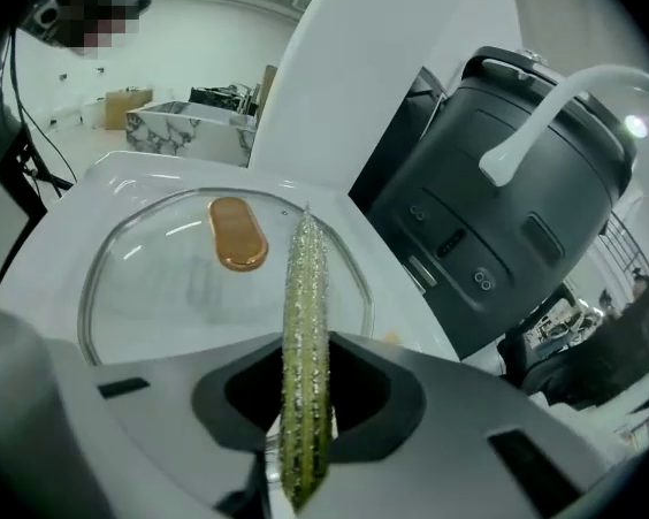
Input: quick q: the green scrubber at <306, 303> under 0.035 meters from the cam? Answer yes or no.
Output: No
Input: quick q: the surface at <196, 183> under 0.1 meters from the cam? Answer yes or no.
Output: No
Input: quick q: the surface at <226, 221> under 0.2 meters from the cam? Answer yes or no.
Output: Yes
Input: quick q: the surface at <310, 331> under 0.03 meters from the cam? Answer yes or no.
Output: No
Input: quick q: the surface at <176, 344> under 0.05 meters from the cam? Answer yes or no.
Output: No
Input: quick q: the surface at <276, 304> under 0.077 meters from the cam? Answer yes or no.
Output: No
